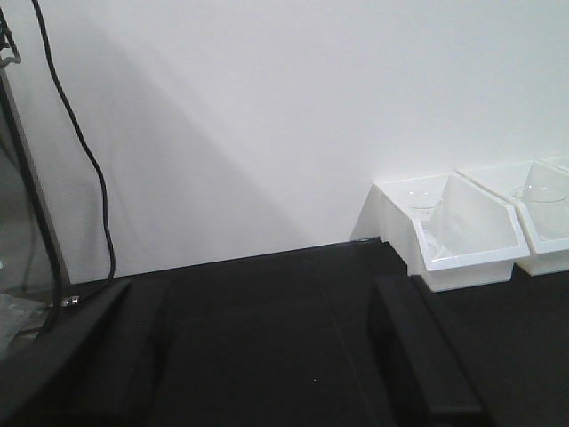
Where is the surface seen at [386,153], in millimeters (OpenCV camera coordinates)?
(203, -74, 805)

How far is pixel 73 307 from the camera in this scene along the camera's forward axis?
0.681m

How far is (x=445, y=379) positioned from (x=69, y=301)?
69.6 centimetres

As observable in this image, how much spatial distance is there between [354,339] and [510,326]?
20.1 cm

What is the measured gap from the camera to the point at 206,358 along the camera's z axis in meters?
0.590

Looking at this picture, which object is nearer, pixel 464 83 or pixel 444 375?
pixel 444 375

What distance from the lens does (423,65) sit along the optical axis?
757 mm

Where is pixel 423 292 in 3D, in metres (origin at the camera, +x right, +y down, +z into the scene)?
(0.034, 0.023, 0.102)

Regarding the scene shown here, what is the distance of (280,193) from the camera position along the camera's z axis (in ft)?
2.659

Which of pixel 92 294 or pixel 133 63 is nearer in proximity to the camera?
pixel 133 63

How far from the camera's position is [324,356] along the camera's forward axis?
0.569 m

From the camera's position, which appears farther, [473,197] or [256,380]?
[473,197]

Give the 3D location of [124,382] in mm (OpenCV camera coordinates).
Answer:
(-27, 33, 79)

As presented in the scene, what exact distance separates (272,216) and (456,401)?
0.753m

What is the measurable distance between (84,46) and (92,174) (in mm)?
210

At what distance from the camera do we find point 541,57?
0.774m

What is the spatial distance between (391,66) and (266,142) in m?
0.249

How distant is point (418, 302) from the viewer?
0.321 ft

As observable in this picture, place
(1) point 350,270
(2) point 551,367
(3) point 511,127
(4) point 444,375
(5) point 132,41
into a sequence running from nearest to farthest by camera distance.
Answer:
(4) point 444,375
(2) point 551,367
(5) point 132,41
(1) point 350,270
(3) point 511,127

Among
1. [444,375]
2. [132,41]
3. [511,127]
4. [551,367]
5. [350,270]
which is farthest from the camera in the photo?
[511,127]

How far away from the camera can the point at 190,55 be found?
0.715 metres

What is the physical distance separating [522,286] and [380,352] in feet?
2.152

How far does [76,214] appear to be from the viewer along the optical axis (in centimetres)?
78.7
